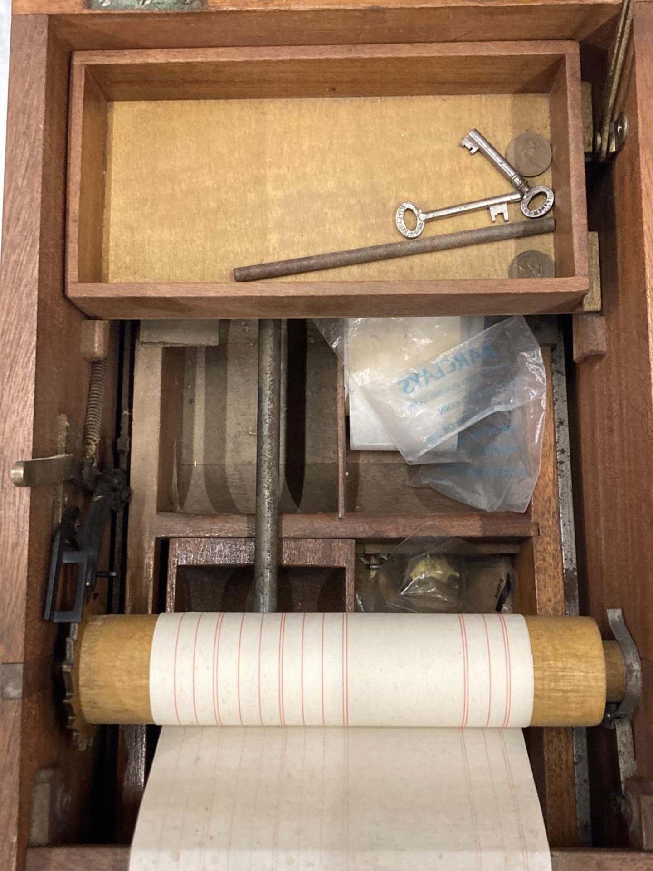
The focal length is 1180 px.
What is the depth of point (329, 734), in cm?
56.4
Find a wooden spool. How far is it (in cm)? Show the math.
Location: (551, 645)
Opposite edges: (81, 667), (621, 672)
Size in the image = sqrt((621 - 81)^2 + (672 - 667)^2) = 540 px
Physical size: about 25.7 cm
Depth = focal length * physical size / size in the image = 1180 * 25.7 / 540 = 56.2 cm
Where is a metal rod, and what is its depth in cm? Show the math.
Location: (395, 250)
Opposite edges: (233, 276), (555, 224)
Size in the image = sqrt((555 - 233)^2 + (276 - 224)^2) = 326 px
Physical size: about 16.7 cm
Depth = focal length * physical size / size in the image = 1180 * 16.7 / 326 = 60.4 cm
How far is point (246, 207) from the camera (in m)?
0.618
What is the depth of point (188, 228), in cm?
61.8
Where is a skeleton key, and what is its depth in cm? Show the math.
Location: (454, 210)
Opposite edges: (395, 222), (521, 198)
Size in the image = sqrt((521 - 395)^2 + (222 - 198)^2) = 128 px
Physical size: about 6.6 cm
Depth = focal length * physical size / size in the image = 1180 * 6.6 / 128 = 60.8 cm
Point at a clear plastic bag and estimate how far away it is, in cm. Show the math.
Location: (455, 400)
Opposite edges: (359, 318), (537, 475)
Size in the image = sqrt((537 - 359)^2 + (475 - 318)^2) = 237 px
Physical size: about 13.6 cm
Depth = focal length * physical size / size in the image = 1180 * 13.6 / 237 = 67.7 cm
